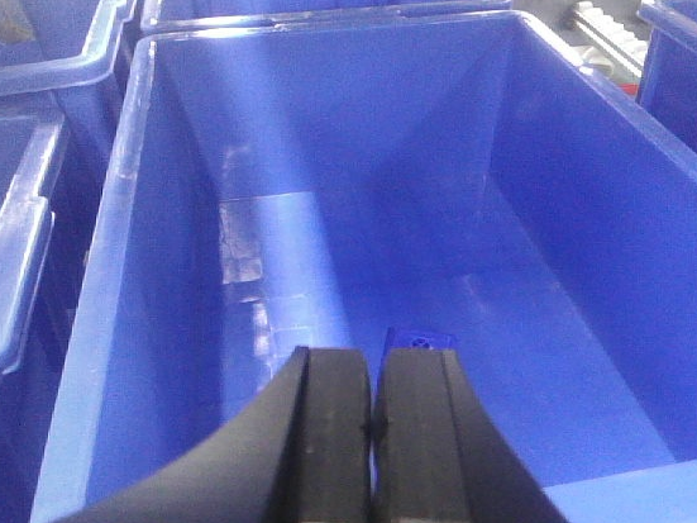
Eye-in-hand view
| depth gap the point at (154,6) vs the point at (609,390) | 5.9 inches. |
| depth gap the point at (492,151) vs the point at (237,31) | 3.9 inches. |
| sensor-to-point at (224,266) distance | 22.1 inches. |
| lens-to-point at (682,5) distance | 23.6 inches. |
